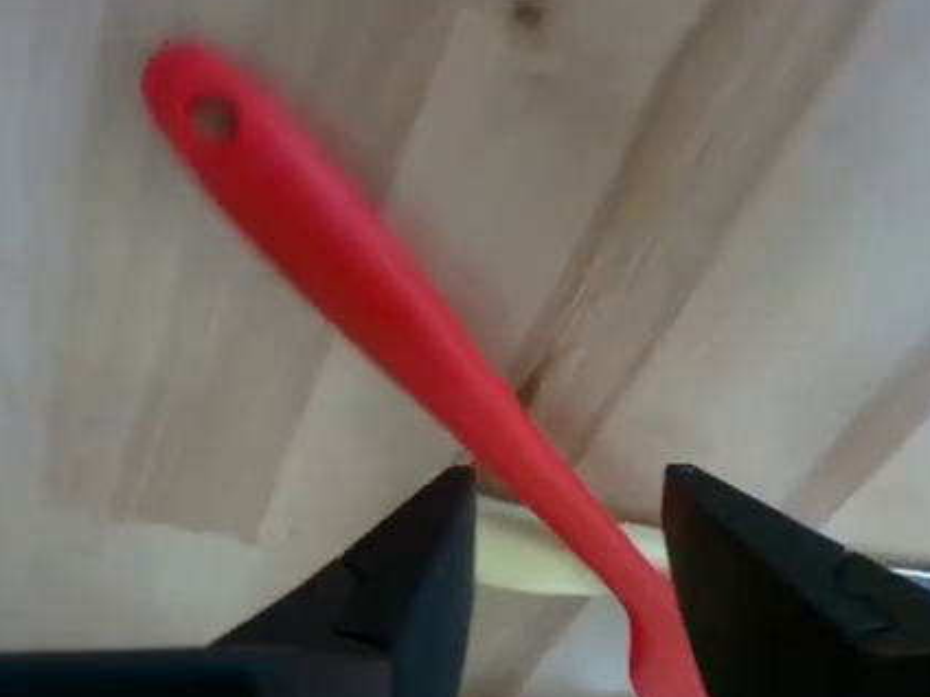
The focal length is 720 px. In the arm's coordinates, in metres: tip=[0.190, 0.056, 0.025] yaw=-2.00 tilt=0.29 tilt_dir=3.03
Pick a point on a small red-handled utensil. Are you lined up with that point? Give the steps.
Small red-handled utensil: pixel (297, 209)
Going straight down, the gripper lands at: (552, 361)
Error right in the image ≈ -0.040 m
Error up in the image ≈ 0.038 m
Image right, in the arm's axes = (cos(yaw), sin(yaw)) = (cos(-2.00), sin(-2.00)) = (-0.416, -0.909)
Image up, in the arm's axes = (-sin(yaw), cos(yaw)) = (0.909, -0.416)
Move = error right × image right + error up × image up = -0.040 × (-0.416, -0.909) + 0.038 × (0.909, -0.416) = (0.051, 0.021) m
Goal = tip + move = (0.190, 0.056) + (0.051, 0.021) = (0.241, 0.077) m
Length of the move = √(0.051² + 0.021²) = 0.055 m
Lined up (within 0.02 m)? 0.055 ≥ 0.02, so no
